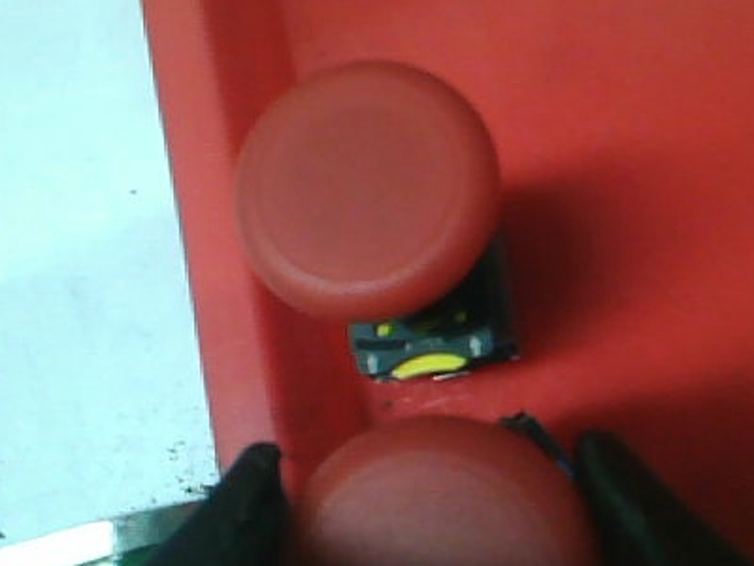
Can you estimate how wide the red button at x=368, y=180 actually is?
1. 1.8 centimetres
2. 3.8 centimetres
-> 2. 3.8 centimetres
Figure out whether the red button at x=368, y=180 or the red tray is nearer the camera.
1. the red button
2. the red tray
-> 1. the red button
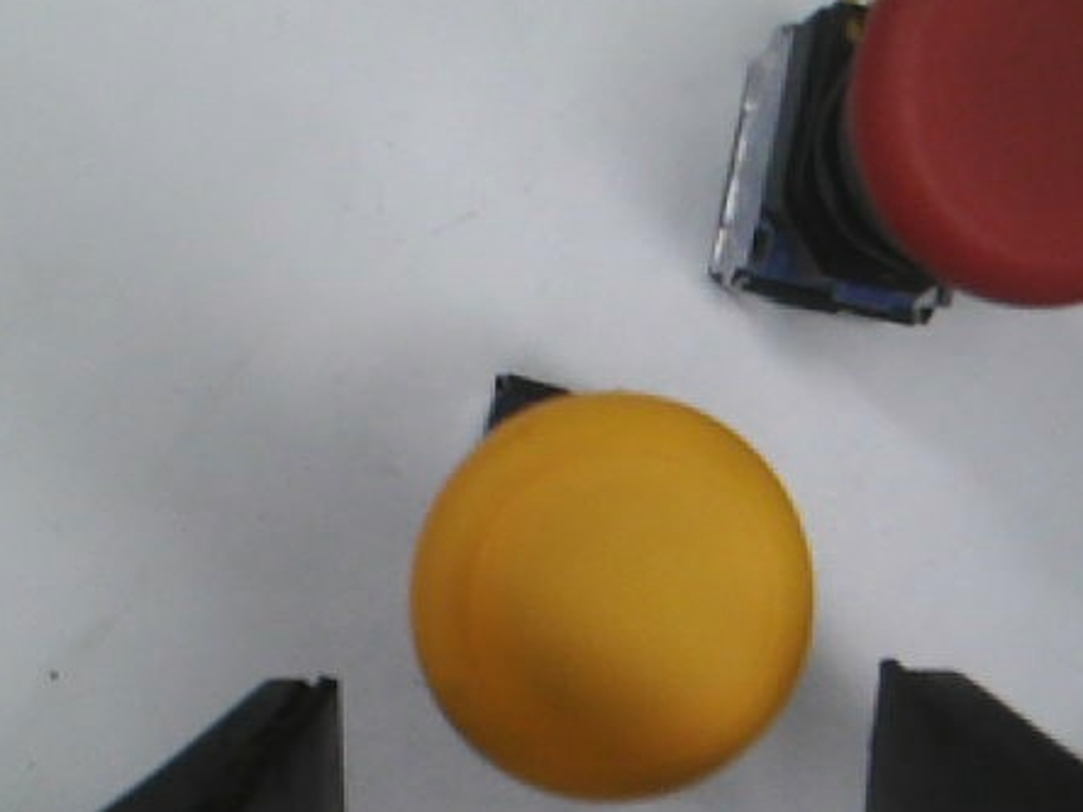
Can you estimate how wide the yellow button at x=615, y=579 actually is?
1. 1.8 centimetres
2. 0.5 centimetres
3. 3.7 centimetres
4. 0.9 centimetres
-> 3. 3.7 centimetres
